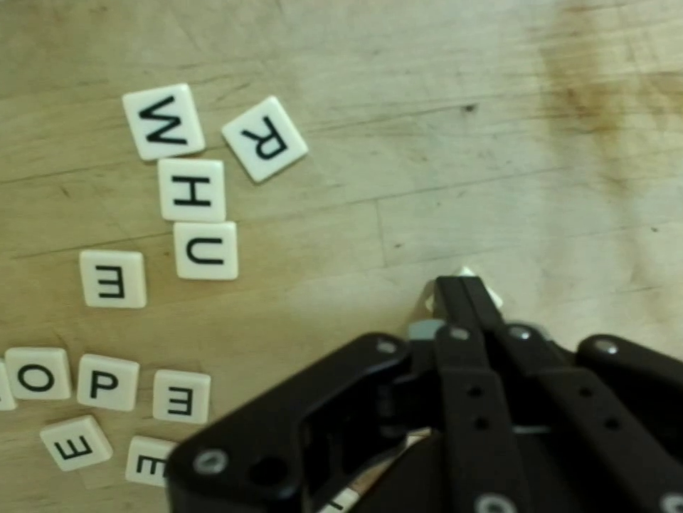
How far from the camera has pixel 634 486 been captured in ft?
0.232

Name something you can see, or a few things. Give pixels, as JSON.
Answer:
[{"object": "white tile", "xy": [494, 297]}]

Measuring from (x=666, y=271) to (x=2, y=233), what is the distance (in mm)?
213

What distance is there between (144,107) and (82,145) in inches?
0.94

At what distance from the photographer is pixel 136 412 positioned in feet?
0.620

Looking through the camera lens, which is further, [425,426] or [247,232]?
[247,232]

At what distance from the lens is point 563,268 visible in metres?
0.170

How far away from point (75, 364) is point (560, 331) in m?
0.167

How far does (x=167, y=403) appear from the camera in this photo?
18.3 centimetres

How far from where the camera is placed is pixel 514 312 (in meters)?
0.176

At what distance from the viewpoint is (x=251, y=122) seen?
0.150 meters

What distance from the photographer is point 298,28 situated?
14.5 centimetres

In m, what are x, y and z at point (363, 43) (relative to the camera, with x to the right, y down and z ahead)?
(0.006, -0.060, 0.146)

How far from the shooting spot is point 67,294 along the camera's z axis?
0.567ft

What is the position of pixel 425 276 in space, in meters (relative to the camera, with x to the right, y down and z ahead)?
(0.028, 0.006, 0.171)

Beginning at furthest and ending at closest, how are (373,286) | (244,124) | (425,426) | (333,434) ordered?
(373,286) → (244,124) → (425,426) → (333,434)

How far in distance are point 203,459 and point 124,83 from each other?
11.1cm

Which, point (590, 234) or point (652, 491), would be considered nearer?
point (652, 491)
